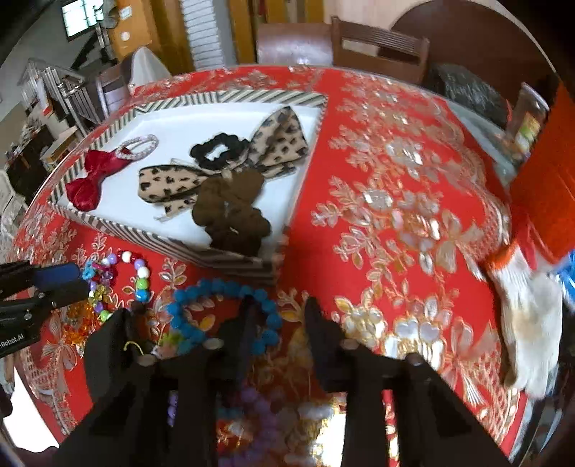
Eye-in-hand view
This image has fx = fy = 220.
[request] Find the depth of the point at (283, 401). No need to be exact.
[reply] 0.10 metres.
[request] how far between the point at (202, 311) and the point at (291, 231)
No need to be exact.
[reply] 0.08 metres.
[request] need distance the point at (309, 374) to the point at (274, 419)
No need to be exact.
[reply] 0.03 metres.
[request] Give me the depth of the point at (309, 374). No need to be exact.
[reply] 0.11 metres.
